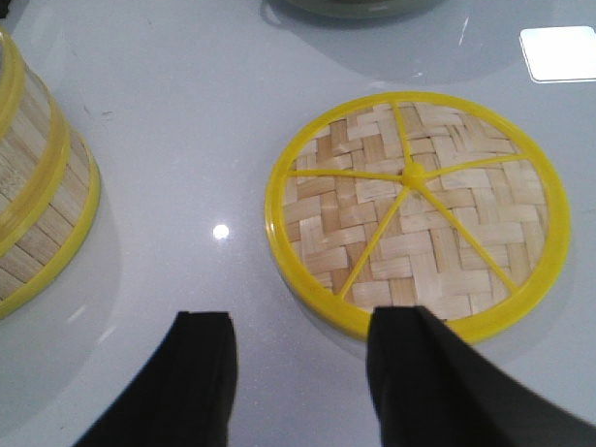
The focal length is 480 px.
**Question:** What's the as-the-crow-flies distance from the spot at pixel (555, 168) to the spot at pixel (147, 121)? [centimetres]
**Answer:** 35.5 cm

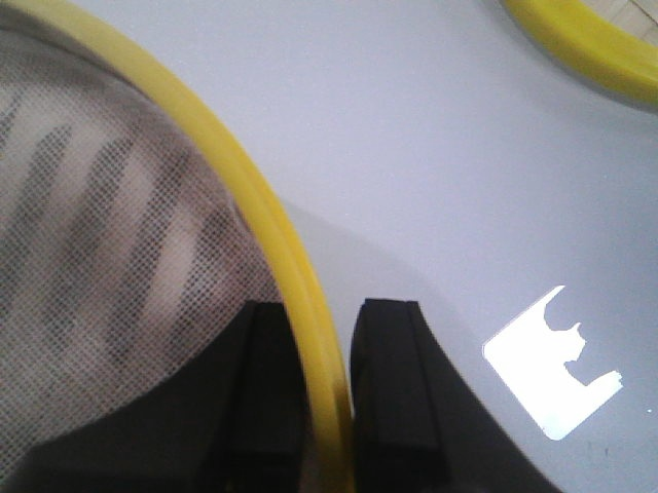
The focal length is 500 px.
**Question:** What's the as-the-crow-flies distance from the spot at pixel (419, 142) to the spot at pixel (564, 439)? [centimetres]
**Answer:** 13.7 cm

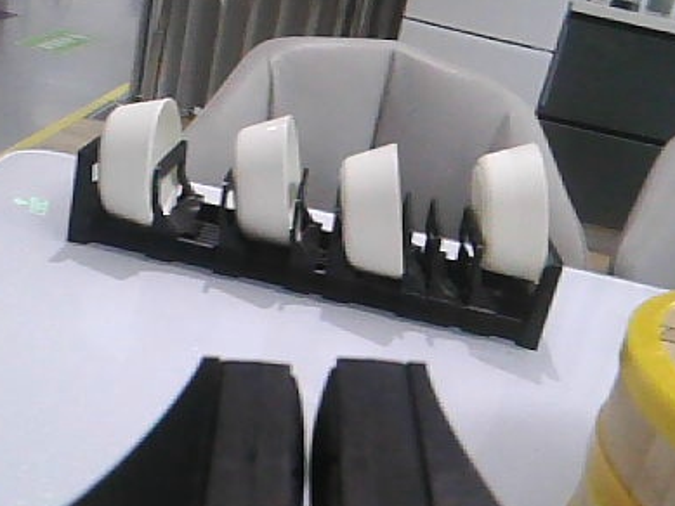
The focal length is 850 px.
**Question:** What's the as-the-crow-flies distance from the spot at pixel (124, 201) to the spot at pixel (528, 411)? [centimetres]
**Answer:** 35.4 cm

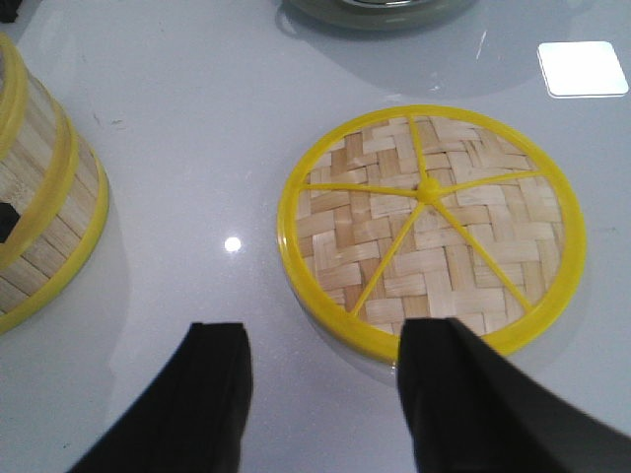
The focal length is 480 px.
**Question:** What's the as-the-crow-flies distance from the spot at pixel (577, 66) to the spot at pixel (225, 53)? [centimetres]
**Answer:** 33.9 cm

